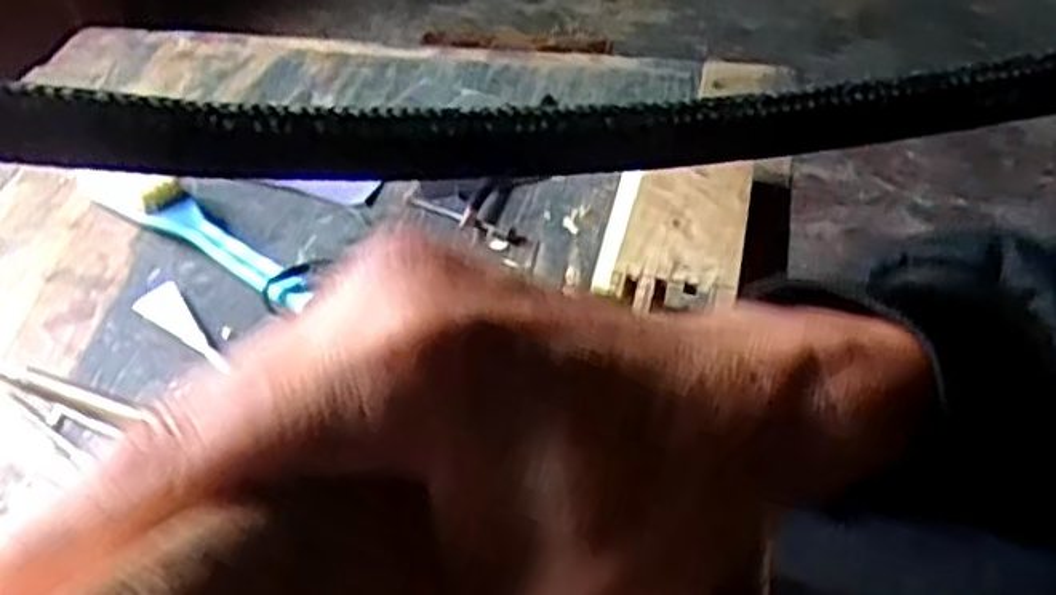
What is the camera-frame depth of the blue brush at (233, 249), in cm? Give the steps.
Opposite edges: (160, 209), (307, 302)
Real size parallel to the image plane: about 10.8 cm
Size in the image = sqrt((307 - 160)^2 + (302 - 209)^2) = 174 px
Focal length: about 1020 px
Distance from the camera = focal length * real size / size in the image = 1020 * 10.8 / 174 = 63.3 cm
